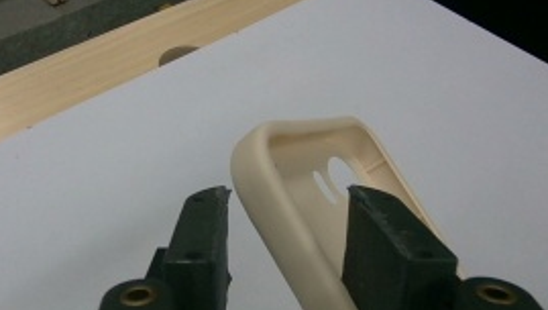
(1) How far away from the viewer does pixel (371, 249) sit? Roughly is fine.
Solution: 90 millimeters
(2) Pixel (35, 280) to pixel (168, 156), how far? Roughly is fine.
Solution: 118 millimeters
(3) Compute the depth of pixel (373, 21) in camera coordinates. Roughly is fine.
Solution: 443 millimeters
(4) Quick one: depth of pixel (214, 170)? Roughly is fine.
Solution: 309 millimeters
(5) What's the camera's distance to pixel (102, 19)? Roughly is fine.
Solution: 1526 millimeters
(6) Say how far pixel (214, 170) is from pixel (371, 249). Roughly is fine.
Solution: 227 millimeters
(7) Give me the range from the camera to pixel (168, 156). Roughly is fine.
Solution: 314 millimeters
